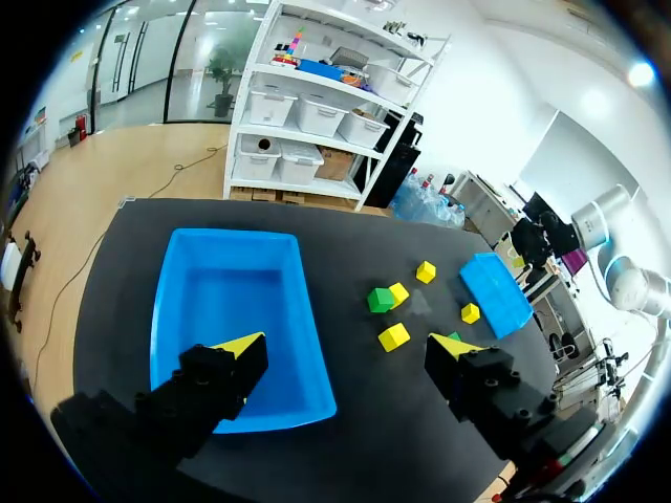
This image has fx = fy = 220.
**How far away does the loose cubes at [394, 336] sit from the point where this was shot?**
Looks like 301 millimeters.

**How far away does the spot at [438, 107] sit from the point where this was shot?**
Looks like 1697 millimeters.

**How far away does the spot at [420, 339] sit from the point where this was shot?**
Looks like 351 millimeters.

